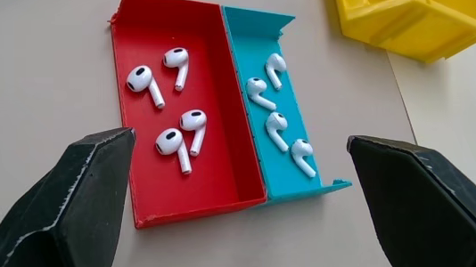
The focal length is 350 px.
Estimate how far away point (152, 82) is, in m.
0.235
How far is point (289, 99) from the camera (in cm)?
29.1
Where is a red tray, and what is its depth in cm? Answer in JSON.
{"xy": [150, 24], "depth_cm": 25.4}
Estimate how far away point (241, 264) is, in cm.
21.5
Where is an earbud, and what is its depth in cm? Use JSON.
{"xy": [140, 79], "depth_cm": 22.5}
